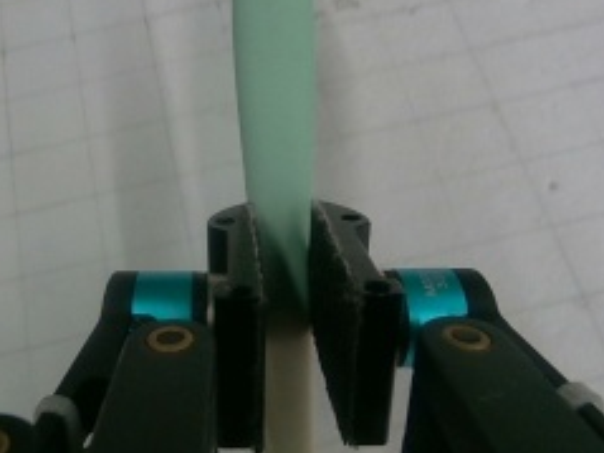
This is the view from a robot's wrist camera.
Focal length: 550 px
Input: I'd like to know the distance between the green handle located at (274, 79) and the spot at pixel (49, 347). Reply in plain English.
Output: Roughly 0.092 metres.
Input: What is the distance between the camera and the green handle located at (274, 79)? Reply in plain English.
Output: 0.099 metres or so.
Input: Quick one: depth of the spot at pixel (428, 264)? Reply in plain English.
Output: Its depth is about 0.150 metres.
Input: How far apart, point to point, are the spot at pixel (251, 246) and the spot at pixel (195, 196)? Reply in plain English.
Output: Approximately 0.070 metres.
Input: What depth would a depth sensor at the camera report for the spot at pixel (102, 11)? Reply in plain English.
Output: Roughly 0.174 metres.
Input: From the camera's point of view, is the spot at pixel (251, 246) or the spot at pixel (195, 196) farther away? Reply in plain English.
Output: The spot at pixel (195, 196), it's more distant.
